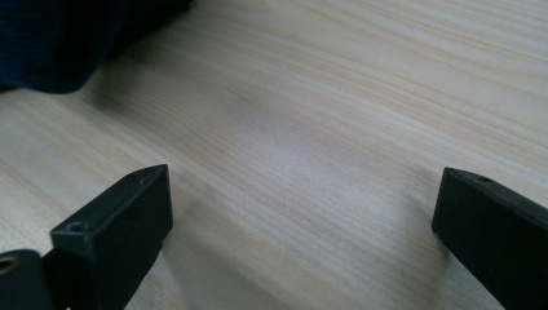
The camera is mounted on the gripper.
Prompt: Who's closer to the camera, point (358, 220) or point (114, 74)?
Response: Point (358, 220)

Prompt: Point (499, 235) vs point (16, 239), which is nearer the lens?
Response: Point (499, 235)

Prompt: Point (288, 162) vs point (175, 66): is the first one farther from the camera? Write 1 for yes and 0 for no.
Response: 0

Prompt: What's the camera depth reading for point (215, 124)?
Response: ~119 mm

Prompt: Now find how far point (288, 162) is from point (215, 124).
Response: ~35 mm

